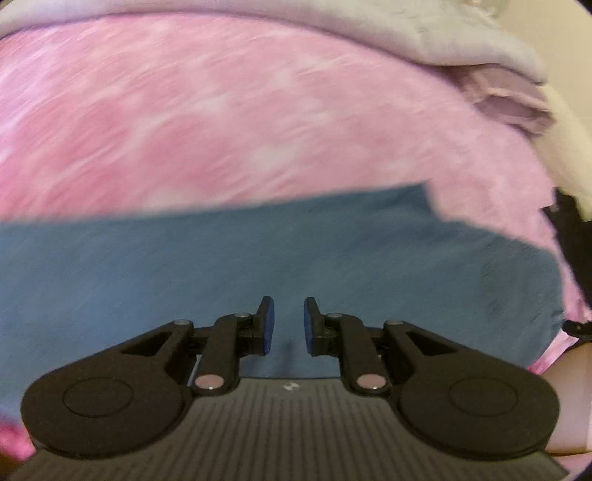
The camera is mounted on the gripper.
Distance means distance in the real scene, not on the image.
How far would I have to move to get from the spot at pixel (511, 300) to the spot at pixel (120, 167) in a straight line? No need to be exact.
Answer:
48 centimetres
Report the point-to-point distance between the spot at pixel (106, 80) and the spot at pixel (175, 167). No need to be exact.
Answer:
23 centimetres
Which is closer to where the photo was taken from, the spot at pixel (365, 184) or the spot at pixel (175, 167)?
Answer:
the spot at pixel (175, 167)
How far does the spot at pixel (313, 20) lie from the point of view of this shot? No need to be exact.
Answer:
50 centimetres
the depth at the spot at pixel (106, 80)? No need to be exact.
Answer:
29 centimetres
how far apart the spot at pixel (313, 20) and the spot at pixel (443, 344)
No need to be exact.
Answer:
70 centimetres
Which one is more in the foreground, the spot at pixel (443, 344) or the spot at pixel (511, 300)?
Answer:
the spot at pixel (443, 344)
